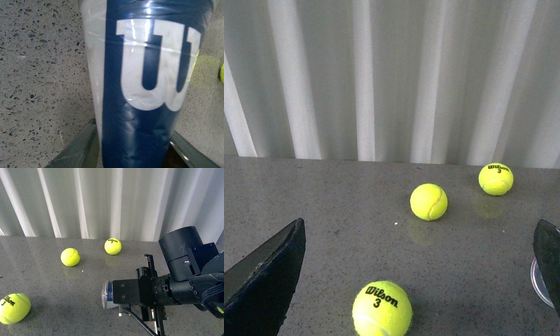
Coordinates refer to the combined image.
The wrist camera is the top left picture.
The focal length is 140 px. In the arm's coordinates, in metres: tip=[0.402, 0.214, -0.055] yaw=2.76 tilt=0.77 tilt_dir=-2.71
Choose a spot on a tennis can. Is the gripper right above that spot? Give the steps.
Tennis can: pixel (147, 87)
Spot straight below the gripper: (98, 109)
Gap right in the image ~ -0.018 m (measured parallel to the ground, though from here the point appears right of the landing spot)
Gap up in the image ~ 0.022 m
Image right, in the arm's axes = (cos(yaw), sin(yaw)) = (cos(2.76), sin(2.76)) = (-0.928, 0.372)
Image up, in the arm's axes = (-sin(yaw), cos(yaw)) = (-0.372, -0.928)
Move = gap right * image right + gap up * image up = -0.018 * (-0.928, 0.372) + 0.022 * (-0.372, -0.928) = (0.009, -0.027) m
New position = tip + move = (0.402, 0.214) + (0.009, -0.027) = (0.411, 0.187) m
Length of the move = sqrt(0.009**2 + (-0.027)**2) = 0.028 m
Lined up (within 0.02 m)? 0.028 >= 0.02, so no
